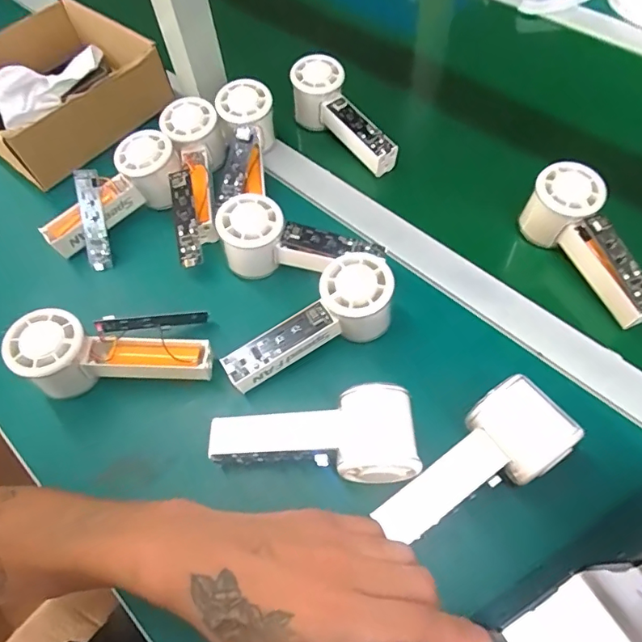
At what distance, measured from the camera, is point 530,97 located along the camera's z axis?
79.8cm

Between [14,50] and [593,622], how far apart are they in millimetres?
797

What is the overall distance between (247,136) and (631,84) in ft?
1.987

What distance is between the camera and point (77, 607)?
63.9 centimetres

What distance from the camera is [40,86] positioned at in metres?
0.584

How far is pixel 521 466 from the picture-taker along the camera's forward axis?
0.322 m

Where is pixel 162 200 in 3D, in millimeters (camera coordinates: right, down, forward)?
(-163, -124, 497)

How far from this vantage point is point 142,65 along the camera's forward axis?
1.734ft

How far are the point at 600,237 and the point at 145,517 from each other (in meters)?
0.407

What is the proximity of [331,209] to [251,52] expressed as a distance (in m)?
0.361

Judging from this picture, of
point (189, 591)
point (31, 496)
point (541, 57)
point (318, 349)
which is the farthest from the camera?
point (541, 57)

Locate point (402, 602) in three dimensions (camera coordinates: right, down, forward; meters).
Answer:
(0.042, 0.147, 0.252)

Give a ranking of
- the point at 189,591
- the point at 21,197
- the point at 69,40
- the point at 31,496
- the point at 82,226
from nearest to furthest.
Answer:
the point at 189,591, the point at 31,496, the point at 82,226, the point at 21,197, the point at 69,40

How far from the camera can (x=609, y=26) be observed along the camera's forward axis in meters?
0.648

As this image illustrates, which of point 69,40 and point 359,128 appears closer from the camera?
point 359,128

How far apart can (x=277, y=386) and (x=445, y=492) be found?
15.6cm

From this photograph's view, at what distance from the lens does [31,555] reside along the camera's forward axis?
0.285 meters

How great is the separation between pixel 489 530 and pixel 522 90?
0.715m

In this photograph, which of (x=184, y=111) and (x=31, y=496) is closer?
(x=31, y=496)

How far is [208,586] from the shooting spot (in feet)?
0.818

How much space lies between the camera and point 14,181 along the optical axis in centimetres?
54.7

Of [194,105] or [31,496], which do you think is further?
[194,105]

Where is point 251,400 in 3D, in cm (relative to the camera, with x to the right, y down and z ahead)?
(-5.7, 6.6, 39.9)
